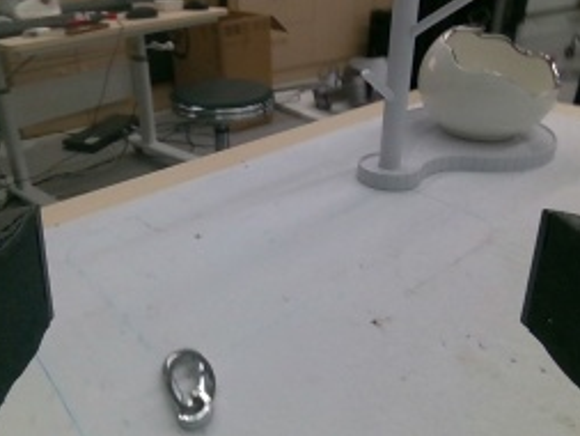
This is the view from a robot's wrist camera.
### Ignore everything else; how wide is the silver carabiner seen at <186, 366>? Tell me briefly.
Probably around 2.4 centimetres.

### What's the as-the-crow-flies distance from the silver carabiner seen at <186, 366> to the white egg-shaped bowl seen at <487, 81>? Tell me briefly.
Somewhere around 38.4 centimetres.

